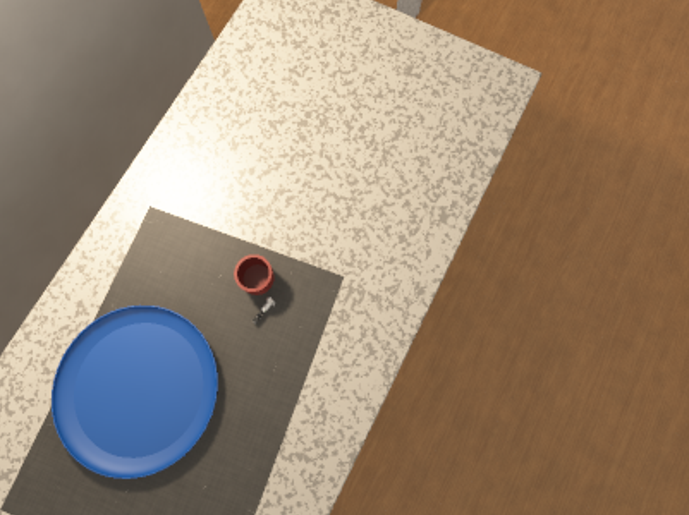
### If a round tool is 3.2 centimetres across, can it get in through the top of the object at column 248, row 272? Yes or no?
Yes.

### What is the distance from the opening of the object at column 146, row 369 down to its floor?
Approx. 1.9 centimetres.

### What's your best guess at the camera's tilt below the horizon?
Approx. 77 degrees.

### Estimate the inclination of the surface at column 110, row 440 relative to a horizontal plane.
Approx. 0 degrees.

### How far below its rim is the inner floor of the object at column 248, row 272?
Approx. 4.4 centimetres.

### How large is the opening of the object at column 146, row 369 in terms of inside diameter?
Approx. 25.8 centimetres.

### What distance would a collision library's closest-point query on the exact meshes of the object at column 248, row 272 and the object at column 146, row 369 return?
Approx. 9.5 centimetres.

